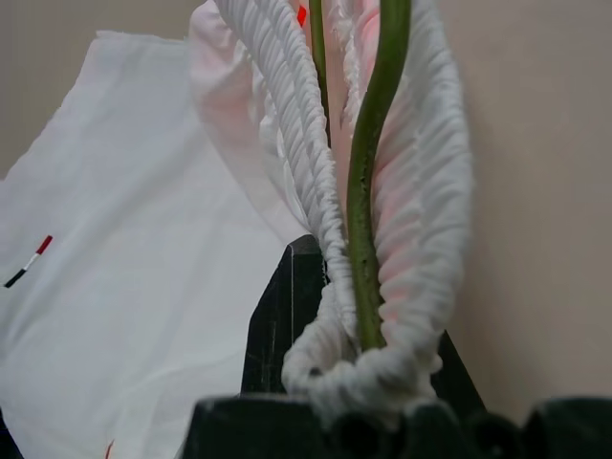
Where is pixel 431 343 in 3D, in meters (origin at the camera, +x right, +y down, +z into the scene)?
(0.027, 0.024, 0.079)

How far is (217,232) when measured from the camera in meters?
0.222

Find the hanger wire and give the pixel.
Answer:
[368,182]

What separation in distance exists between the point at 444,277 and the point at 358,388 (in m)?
0.034

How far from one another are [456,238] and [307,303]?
4.2cm

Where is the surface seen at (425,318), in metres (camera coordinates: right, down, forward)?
(0.027, 0.020, 0.083)

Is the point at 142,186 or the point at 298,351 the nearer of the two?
the point at 298,351

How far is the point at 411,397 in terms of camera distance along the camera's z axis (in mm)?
74

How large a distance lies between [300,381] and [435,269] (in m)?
0.041

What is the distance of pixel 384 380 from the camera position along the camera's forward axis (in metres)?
0.075

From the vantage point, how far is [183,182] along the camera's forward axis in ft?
0.787

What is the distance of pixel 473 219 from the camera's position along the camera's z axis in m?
0.201

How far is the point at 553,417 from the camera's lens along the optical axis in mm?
53

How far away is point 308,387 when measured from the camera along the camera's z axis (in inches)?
2.90

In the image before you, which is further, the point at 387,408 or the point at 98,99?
the point at 98,99

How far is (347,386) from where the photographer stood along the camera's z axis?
7.5cm

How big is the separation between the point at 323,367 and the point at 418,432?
0.027 m

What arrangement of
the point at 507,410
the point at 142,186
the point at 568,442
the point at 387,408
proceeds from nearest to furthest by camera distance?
the point at 568,442, the point at 387,408, the point at 507,410, the point at 142,186
